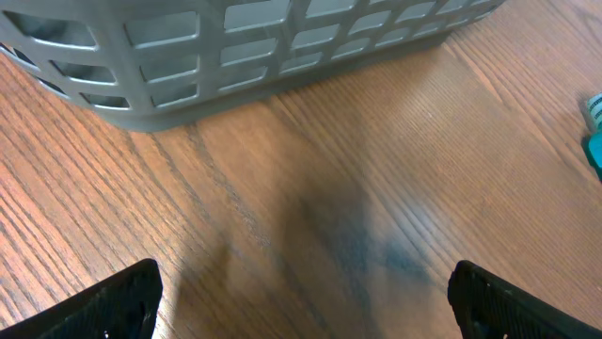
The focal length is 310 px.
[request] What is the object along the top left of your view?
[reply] It is a grey plastic basket with rows of openings in its side.
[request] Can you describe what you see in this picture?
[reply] A grey slatted basket sits on a brown wood-grain surface, with a teal object partly visible at the right edge and two dark gripper fingertips at the bottom corners.
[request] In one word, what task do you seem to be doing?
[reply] Tidying
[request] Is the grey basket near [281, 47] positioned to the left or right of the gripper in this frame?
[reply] Left
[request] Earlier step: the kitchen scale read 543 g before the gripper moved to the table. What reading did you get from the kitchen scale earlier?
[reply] 543 g
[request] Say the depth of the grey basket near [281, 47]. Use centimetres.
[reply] About 15.2 centimeters
